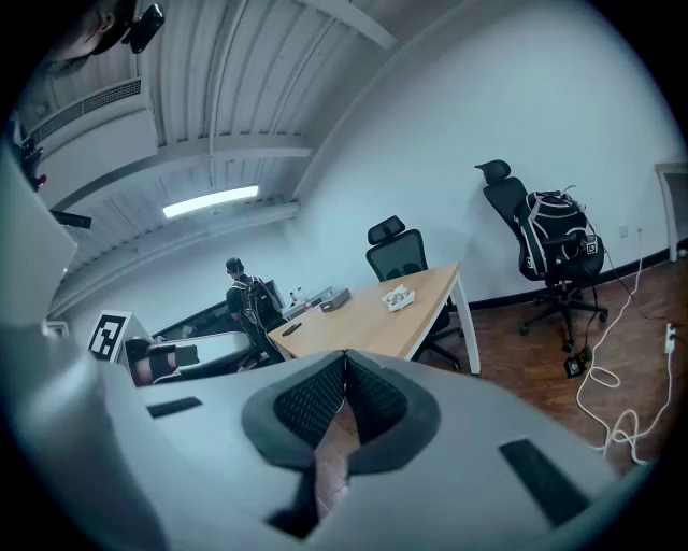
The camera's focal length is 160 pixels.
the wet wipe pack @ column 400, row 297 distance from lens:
0.59 m
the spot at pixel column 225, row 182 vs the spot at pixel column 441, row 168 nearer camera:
The spot at pixel column 441, row 168
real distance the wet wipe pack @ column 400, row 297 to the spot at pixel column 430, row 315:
0.15 m
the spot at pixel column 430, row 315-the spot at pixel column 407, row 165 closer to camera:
The spot at pixel column 430, row 315
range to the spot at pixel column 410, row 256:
1.31 m
